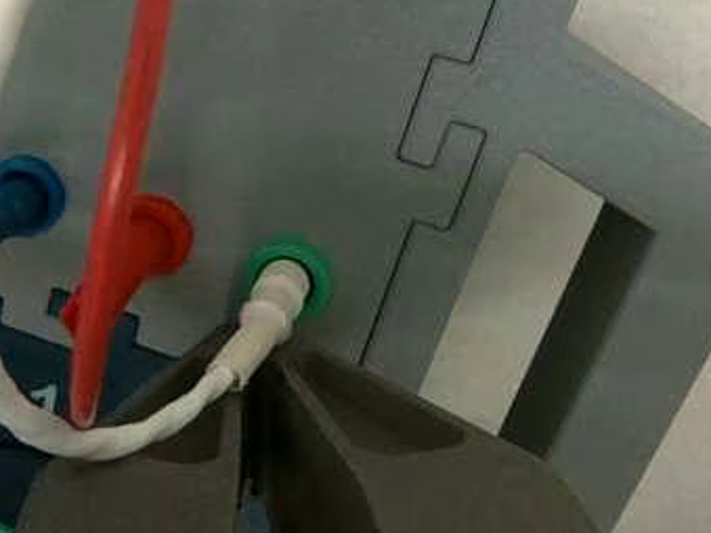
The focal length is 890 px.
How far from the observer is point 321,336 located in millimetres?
148

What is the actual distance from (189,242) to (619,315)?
6.6 cm

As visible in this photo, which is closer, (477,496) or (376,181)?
(477,496)

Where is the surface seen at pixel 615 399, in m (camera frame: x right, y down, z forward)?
(0.038, 0.020, 0.148)

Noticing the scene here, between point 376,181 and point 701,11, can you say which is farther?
point 701,11

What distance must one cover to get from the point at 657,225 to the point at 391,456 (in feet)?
0.211

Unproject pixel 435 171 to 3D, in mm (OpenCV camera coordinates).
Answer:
(11, -14, 136)

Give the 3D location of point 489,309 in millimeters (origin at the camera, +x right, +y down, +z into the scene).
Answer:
(32, 10, 237)

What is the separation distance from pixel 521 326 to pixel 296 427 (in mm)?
140

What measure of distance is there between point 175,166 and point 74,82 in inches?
0.81

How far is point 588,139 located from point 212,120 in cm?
5.4

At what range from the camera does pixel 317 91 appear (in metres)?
0.132

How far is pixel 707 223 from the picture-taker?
0.136m

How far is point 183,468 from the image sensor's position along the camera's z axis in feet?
0.276

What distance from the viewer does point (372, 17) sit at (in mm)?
127

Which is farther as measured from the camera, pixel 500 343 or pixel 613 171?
pixel 500 343

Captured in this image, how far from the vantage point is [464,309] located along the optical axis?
238mm

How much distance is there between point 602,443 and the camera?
15.2cm

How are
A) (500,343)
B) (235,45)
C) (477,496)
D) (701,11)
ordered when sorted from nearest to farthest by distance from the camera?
(477,496) < (235,45) < (701,11) < (500,343)

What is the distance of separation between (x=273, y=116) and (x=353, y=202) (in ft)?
0.059

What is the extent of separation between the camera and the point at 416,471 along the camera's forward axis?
89mm

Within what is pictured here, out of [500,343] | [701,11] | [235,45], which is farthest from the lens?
[500,343]

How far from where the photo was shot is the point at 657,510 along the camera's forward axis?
10.22 inches
